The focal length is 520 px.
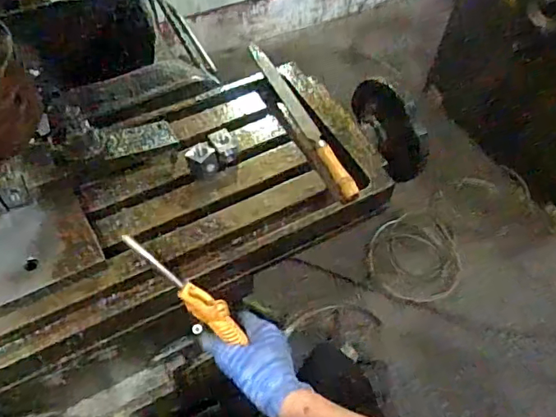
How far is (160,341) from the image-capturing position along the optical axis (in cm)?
62.7

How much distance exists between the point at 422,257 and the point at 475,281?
15.5 cm

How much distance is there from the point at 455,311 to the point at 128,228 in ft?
3.53

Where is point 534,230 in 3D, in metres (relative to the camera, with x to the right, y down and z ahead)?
(0.658, 0.056, 1.325)

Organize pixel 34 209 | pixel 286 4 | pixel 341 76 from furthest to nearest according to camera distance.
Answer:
pixel 286 4 > pixel 341 76 > pixel 34 209

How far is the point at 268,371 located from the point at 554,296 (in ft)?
2.88

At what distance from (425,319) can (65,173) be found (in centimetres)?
113.8

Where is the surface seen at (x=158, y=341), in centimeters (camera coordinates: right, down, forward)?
(-14.5, 16.1, 62.6)

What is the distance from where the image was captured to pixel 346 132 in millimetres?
645

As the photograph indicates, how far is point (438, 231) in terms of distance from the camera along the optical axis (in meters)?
1.46

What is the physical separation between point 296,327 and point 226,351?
0.79 metres

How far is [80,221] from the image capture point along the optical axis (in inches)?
21.01

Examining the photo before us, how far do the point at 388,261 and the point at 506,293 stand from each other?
1.091 feet

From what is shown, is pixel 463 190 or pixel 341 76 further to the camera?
pixel 341 76

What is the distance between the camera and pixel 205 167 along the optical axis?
58.3 cm

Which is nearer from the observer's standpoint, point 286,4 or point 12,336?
point 12,336

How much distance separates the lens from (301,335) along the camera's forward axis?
1.28 meters

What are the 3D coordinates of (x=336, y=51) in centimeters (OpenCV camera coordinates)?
(24.8, -67.0, 219.8)

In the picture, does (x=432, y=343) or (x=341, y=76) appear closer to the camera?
(x=432, y=343)

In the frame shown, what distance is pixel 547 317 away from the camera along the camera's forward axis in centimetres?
116.6

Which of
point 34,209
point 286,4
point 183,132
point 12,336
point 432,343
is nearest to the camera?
point 12,336

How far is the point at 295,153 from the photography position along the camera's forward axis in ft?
2.02

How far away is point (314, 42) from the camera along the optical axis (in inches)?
86.71
